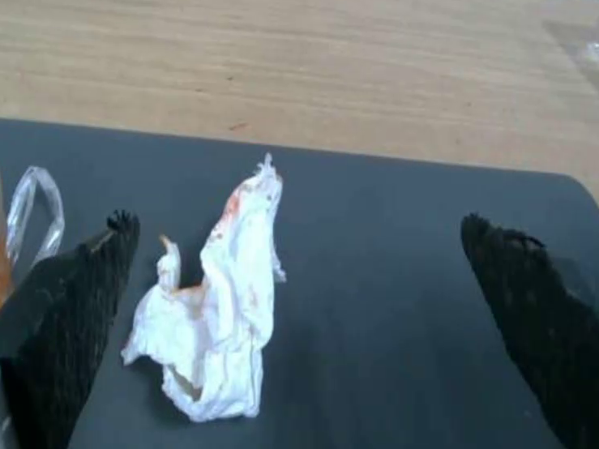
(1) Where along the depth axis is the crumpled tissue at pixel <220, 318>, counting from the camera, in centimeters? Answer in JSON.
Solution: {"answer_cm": 13.4}
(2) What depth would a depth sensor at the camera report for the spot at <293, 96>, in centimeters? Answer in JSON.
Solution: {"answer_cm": 26.9}
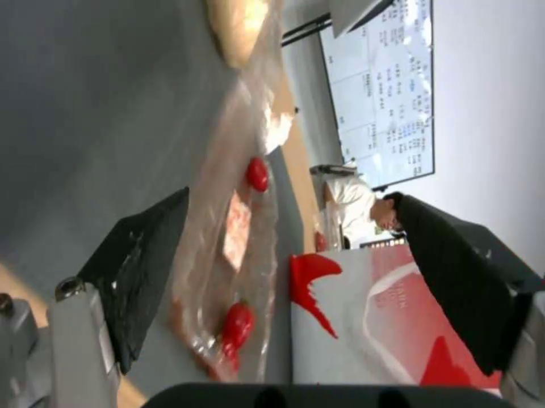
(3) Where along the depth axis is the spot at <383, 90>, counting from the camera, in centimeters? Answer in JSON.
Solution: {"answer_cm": 267.6}
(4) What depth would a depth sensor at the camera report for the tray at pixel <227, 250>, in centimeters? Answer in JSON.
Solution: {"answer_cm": 23.5}
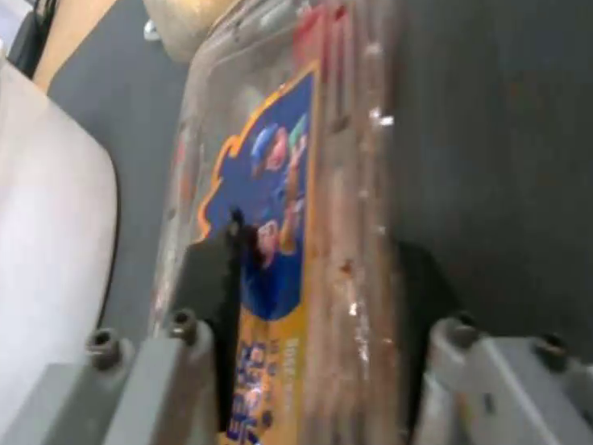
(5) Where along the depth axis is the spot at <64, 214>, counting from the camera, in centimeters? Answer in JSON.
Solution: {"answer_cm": 23.2}
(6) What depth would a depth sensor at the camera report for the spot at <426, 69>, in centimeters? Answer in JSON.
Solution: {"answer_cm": 14.3}
